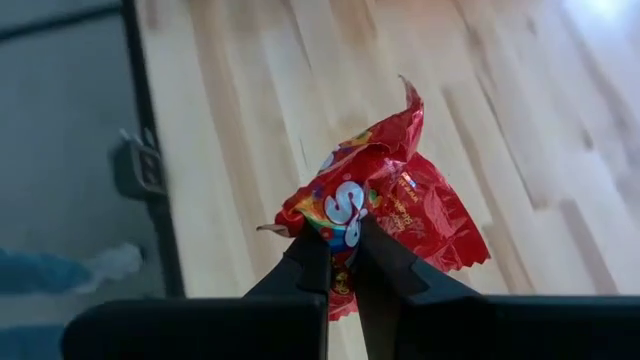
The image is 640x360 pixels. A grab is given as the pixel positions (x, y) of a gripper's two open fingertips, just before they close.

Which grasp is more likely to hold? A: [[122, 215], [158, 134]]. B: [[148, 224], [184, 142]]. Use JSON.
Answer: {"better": "A", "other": "slips"}

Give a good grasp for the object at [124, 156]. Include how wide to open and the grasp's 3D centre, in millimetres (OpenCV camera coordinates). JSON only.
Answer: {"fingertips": [[112, 158], [180, 193]], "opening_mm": 85, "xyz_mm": [-175, -4, 329]}

